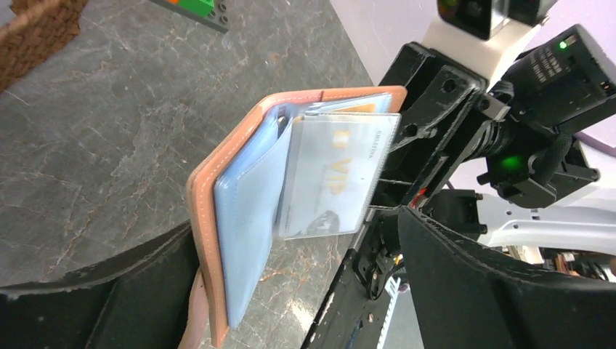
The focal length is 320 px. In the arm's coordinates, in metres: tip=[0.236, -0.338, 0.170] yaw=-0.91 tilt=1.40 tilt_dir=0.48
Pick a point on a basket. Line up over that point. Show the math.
Basket: pixel (35, 35)
Spot straight below the gripper: (164, 258)
Gap right in the image ≈ -0.119 m
Gap up in the image ≈ 0.100 m
Image right, in the arm's axes = (cos(yaw), sin(yaw)) = (cos(-0.91), sin(-0.91)) = (0.614, -0.790)
Image up, in the arm's axes = (-sin(yaw), cos(yaw)) = (0.790, 0.614)
Move = gap right * image right + gap up * image up = -0.119 * (0.614, -0.790) + 0.100 * (0.790, 0.614) = (0.006, 0.155) m
Target = tip + move = (0.236, -0.338) + (0.006, 0.155) = (0.242, -0.183) m
Distance to move = sqrt(0.006^2 + 0.155^2) = 0.155 m
Already lined up (within 0.02 m)? 0.155 >= 0.02, so no
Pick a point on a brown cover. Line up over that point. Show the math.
Brown cover: pixel (202, 179)
Spot straight below the gripper: (164, 258)
Gap right in the image ≈ -0.068 m, ignoring height (the point only appears right of the landing spot because of the viewpoint)
Gap up in the image ≈ -0.012 m, ignoring height (the point only appears above the landing spot because of the viewpoint)
Image right, in the arm's axes = (cos(yaw), sin(yaw)) = (cos(-0.91), sin(-0.91)) = (0.614, -0.790)
Image up, in the arm's axes = (-sin(yaw), cos(yaw)) = (0.790, 0.614)
Move = gap right * image right + gap up * image up = -0.068 * (0.614, -0.790) + (-0.012) * (0.790, 0.614) = (-0.051, 0.046) m
Target = tip + move = (0.236, -0.338) + (-0.051, 0.046) = (0.185, -0.292) m
Distance to move = sqrt((-0.051)^2 + 0.046^2) = 0.069 m
Already lined up (within 0.02 m)? 0.069 >= 0.02, so no
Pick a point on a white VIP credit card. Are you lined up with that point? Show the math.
White VIP credit card: pixel (341, 141)
Spot straight below the gripper: (164, 258)
Gap right in the image ≈ -0.008 m, ignoring height (the point only appears right of the landing spot because of the viewpoint)
Gap up in the image ≈ 0.025 m
Image right, in the arm's axes = (cos(yaw), sin(yaw)) = (cos(-0.91), sin(-0.91)) = (0.614, -0.790)
Image up, in the arm's axes = (-sin(yaw), cos(yaw)) = (0.790, 0.614)
Move = gap right * image right + gap up * image up = -0.008 * (0.614, -0.790) + 0.025 * (0.790, 0.614) = (0.015, 0.022) m
Target = tip + move = (0.236, -0.338) + (0.015, 0.022) = (0.251, -0.316) m
Distance to move = sqrt(0.015^2 + 0.022^2) = 0.027 m
Lined up (within 0.02 m)? 0.027 >= 0.02, so no
